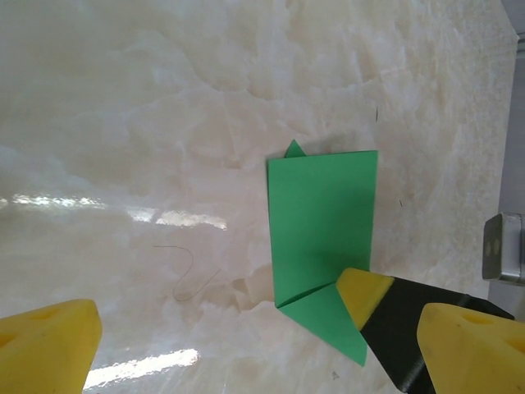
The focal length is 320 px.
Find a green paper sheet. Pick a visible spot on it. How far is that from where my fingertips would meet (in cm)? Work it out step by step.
Where the fingertips would meet: at (260, 317), depth ≈ 9.4 cm
Green paper sheet: at (321, 194), depth ≈ 22.3 cm
Ahead = object depth - fingertip depth = 22.3 - 9.4 = 12.9 cm
Right of the fingertips ≈ 4.4 cm
Down from the fingertips ≈ -3.8 cm
Straight-line distance = √(ahead² + right² + down²) = √(12.9² + 4.4² + (-3.8)²) = 14.1 cm
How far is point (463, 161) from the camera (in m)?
0.44
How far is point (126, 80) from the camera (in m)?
0.14
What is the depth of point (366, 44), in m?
0.26
